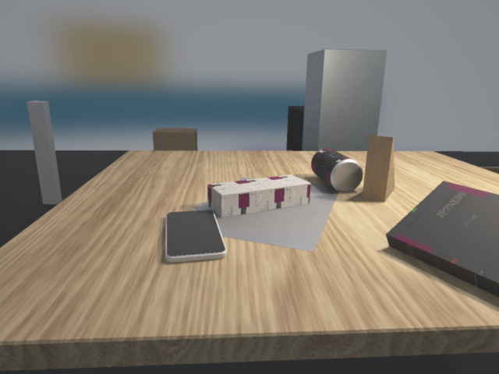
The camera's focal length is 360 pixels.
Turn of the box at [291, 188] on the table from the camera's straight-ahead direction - 63°
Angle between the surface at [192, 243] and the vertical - 90°
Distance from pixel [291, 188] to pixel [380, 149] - 17 cm
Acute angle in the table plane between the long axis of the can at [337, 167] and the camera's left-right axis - 80°
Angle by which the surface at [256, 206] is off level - 90°
